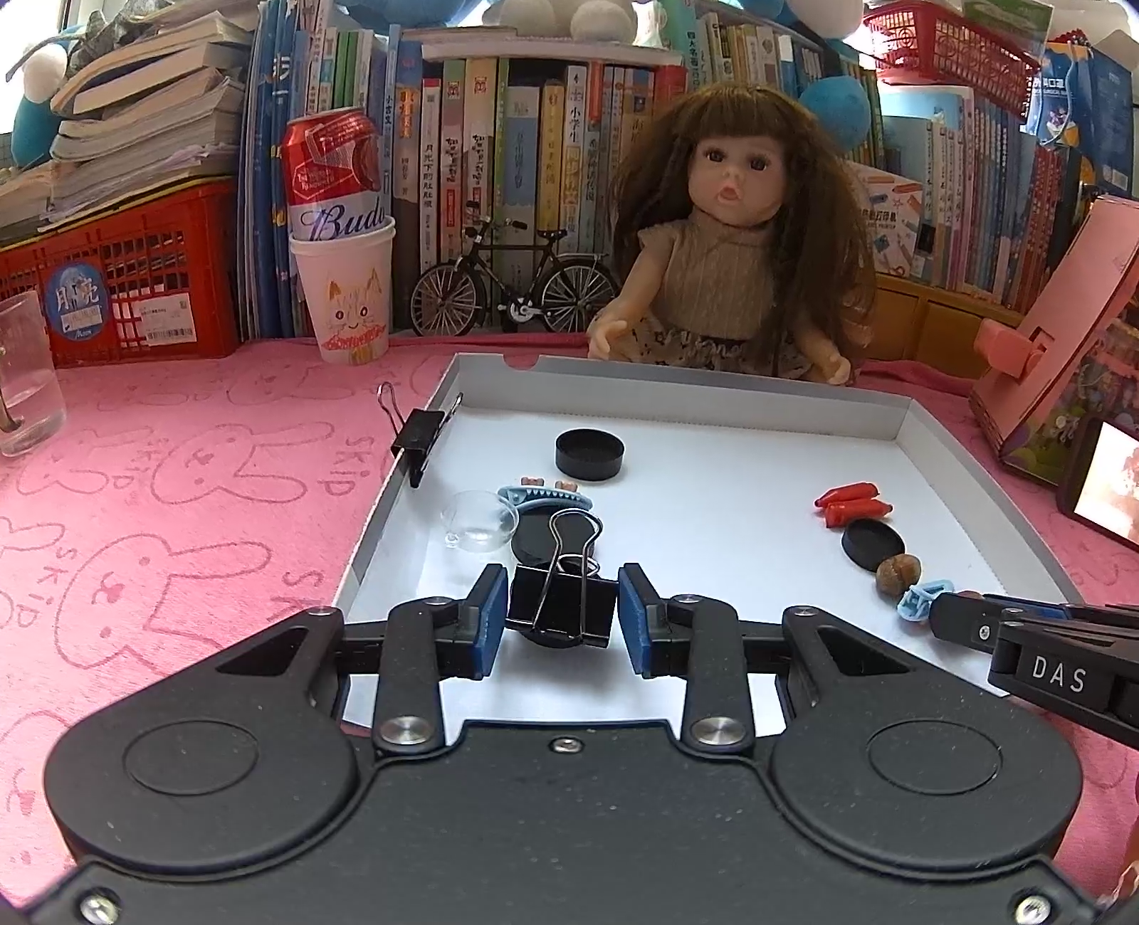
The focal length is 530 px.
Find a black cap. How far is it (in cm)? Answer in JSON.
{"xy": [589, 454], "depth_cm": 25.8}
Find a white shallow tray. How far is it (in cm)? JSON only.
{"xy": [905, 417], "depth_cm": 30.6}
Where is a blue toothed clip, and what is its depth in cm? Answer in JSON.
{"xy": [545, 495], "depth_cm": 21.9}
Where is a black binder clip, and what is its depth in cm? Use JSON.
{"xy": [563, 605], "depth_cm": 15.4}
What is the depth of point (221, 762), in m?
0.045
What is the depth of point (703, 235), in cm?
32.8
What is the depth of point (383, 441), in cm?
27.6
